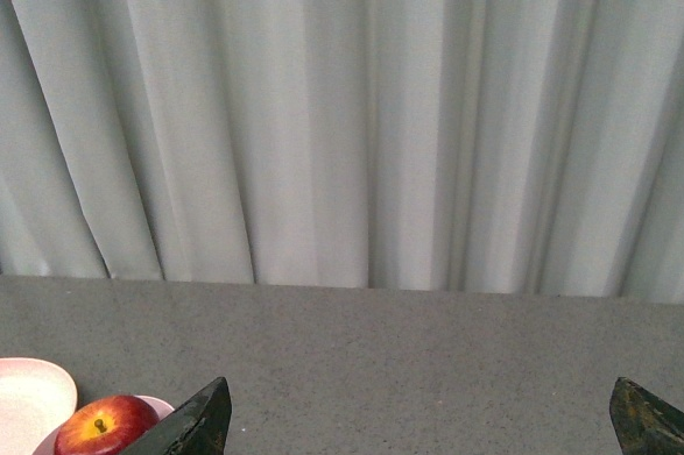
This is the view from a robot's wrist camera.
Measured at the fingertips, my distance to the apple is 13.6 inches.
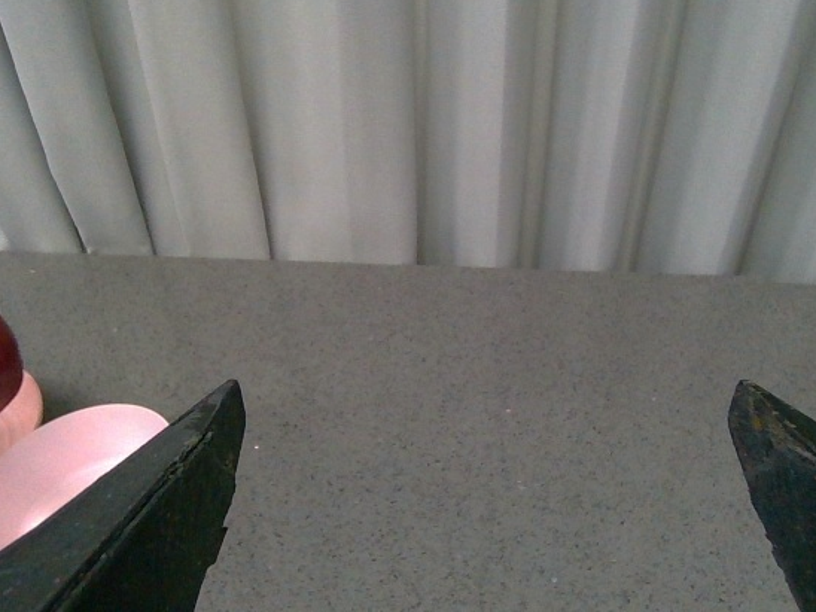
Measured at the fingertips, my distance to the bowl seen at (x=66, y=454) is 17.0 inches.
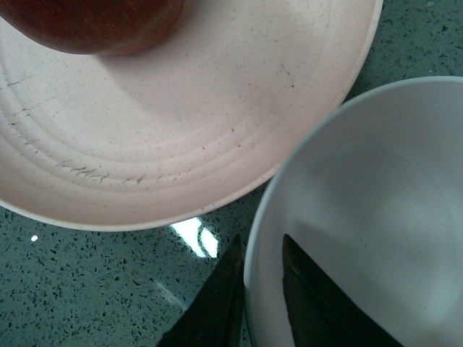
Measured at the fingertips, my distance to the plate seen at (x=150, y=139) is 3.1 inches.
